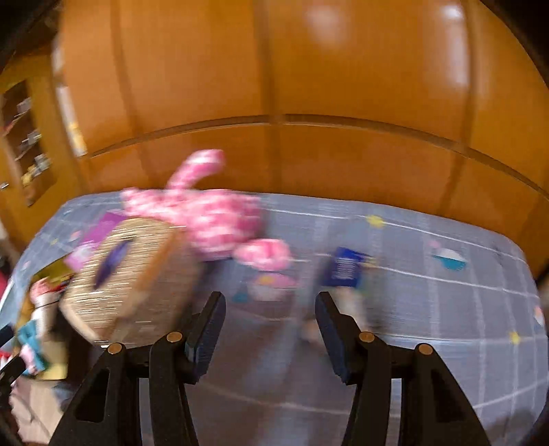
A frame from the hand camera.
At which pixel can you see a pink spotted plush, and how far away, in millimeters? Answer in JSON.
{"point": [206, 213], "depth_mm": 242}
camera to point (278, 238) longer than camera to point (369, 257)? Answer in JSON.
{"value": true}
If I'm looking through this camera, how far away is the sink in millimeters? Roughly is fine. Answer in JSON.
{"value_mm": null}
